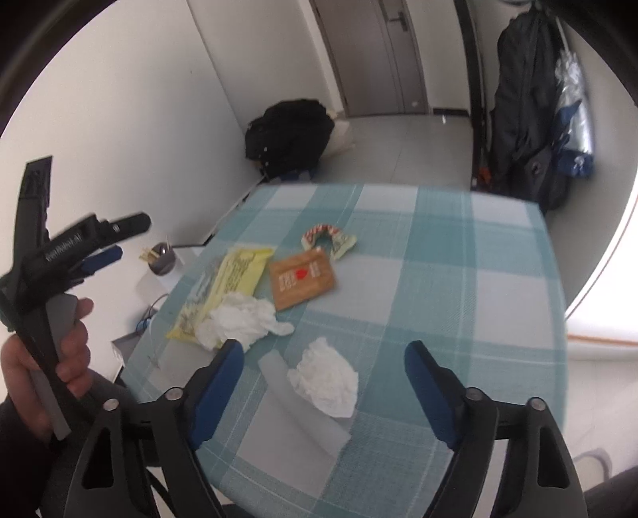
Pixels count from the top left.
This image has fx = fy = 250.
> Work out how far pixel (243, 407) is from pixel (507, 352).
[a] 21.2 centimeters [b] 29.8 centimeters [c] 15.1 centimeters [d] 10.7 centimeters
a
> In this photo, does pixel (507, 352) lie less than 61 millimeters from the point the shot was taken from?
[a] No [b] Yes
a
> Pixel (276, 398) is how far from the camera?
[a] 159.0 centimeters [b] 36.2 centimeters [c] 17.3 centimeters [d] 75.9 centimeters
c
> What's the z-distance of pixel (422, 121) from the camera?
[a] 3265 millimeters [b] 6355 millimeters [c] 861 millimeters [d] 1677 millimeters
d
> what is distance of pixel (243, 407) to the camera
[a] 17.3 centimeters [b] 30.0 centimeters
a
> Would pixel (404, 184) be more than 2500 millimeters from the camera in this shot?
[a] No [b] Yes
a
